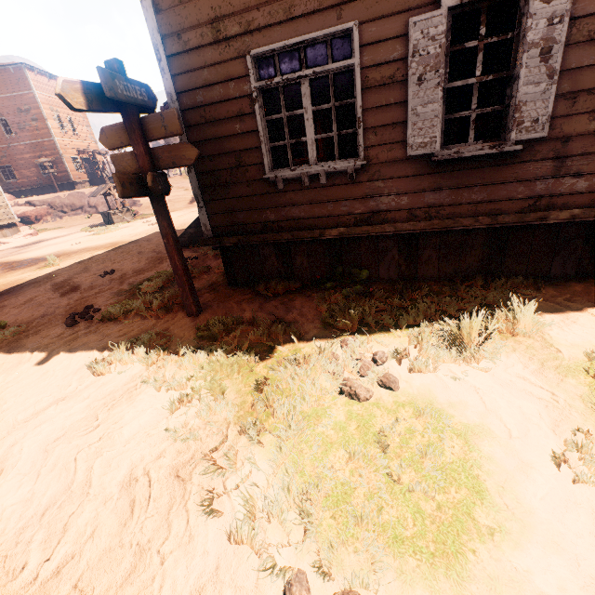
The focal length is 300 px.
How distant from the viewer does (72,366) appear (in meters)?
3.81

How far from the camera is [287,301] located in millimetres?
4672

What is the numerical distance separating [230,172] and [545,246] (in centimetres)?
458

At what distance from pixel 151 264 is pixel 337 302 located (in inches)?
239

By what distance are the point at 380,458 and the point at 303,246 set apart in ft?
11.5

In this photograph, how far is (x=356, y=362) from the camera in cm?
290

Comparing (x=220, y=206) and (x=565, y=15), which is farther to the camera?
(x=220, y=206)

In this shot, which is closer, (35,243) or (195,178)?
(195,178)

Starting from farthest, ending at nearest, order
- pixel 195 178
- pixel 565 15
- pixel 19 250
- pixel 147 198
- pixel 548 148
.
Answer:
1. pixel 147 198
2. pixel 19 250
3. pixel 195 178
4. pixel 548 148
5. pixel 565 15

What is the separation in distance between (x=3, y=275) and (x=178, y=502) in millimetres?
11750

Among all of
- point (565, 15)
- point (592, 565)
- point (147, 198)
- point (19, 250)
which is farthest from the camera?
point (147, 198)

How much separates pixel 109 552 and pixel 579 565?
2563mm

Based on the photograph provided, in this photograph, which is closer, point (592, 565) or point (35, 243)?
point (592, 565)

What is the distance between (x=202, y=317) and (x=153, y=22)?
4.01 m

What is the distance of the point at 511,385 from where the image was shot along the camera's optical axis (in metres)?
2.54

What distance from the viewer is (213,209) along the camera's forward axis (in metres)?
4.93

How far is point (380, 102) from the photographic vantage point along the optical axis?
369 cm

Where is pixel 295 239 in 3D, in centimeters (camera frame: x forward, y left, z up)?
(467, 4, 91)

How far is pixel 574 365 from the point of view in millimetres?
2605

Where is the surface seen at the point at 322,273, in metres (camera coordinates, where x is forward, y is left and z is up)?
(5.05, -0.42, 0.40)

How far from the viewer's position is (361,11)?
3365 millimetres

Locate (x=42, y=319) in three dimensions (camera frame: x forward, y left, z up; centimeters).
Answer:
(571, 490, -42)

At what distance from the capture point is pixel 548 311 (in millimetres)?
3434
